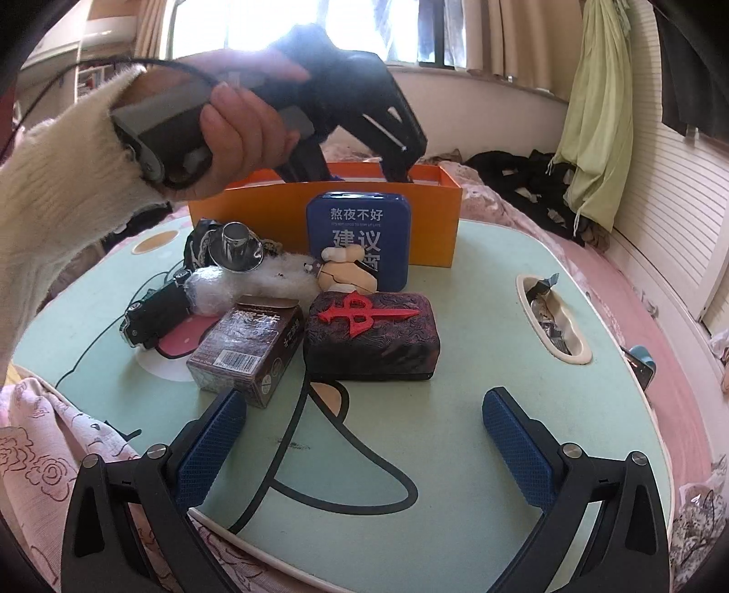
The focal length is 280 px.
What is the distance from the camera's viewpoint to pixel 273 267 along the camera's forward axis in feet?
0.51

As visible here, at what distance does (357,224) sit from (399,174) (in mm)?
70

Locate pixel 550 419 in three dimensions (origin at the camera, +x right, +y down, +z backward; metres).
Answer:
(0.095, 0.058, -0.111)

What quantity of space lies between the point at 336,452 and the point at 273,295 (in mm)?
90

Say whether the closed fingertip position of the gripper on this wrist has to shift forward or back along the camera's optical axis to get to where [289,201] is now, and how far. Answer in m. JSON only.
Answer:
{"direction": "forward", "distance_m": 0.061}

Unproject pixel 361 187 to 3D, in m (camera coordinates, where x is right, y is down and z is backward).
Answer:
(-0.004, -0.083, -0.181)

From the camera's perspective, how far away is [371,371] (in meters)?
0.13

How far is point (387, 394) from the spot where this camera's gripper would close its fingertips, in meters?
0.01

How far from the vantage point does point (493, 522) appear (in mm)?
72

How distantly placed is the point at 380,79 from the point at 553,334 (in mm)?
191

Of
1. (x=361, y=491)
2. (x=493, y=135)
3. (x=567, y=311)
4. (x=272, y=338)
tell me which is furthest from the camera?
(x=493, y=135)

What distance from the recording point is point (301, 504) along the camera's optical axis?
0.08 metres

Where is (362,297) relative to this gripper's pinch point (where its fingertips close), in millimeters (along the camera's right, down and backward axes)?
(-3, -41, -10)

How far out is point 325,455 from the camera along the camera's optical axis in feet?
0.33

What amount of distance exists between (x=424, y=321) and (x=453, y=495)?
8.0cm

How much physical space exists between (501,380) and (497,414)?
4.0 centimetres

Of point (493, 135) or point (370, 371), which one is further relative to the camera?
point (493, 135)

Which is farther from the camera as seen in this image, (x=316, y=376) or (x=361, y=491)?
(x=316, y=376)

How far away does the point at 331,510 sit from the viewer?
0.08m

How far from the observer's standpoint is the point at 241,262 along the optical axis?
0.15m

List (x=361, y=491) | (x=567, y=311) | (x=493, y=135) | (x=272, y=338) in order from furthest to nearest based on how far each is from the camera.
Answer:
1. (x=493, y=135)
2. (x=567, y=311)
3. (x=272, y=338)
4. (x=361, y=491)

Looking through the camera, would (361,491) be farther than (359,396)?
No

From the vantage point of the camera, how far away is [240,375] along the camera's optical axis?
0.10m

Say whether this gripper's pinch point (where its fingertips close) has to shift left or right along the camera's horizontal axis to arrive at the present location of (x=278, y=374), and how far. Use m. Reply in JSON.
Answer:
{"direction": "left", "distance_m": 0.044}

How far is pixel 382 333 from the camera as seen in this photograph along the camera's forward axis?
125mm

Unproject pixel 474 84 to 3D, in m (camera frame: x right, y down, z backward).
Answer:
(0.467, -0.966, -0.840)

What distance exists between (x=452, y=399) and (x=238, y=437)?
3.98 inches
